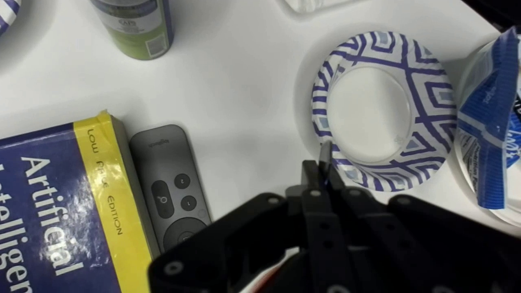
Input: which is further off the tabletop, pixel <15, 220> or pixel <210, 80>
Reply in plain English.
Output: Pixel <15, 220> is higher.
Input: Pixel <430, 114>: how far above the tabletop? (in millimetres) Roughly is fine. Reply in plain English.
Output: Its height is 19 millimeters.
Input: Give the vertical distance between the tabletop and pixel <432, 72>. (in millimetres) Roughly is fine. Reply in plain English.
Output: It's 32 millimeters up.
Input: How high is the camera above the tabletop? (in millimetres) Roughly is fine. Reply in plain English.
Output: It's 271 millimeters up.
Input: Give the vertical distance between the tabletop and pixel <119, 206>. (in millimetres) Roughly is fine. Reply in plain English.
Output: It's 43 millimeters up.
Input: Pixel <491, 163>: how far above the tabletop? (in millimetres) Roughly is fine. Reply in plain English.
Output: It's 92 millimeters up.
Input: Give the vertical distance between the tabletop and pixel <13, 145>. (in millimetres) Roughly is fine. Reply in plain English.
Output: It's 44 millimeters up.
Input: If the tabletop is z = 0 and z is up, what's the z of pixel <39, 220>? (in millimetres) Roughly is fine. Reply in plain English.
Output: It's 43 millimeters up.
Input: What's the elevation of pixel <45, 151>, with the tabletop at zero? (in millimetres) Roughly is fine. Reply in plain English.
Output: Its height is 44 millimeters.
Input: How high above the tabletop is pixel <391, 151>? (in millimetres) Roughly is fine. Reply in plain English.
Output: It's 0 millimeters up.
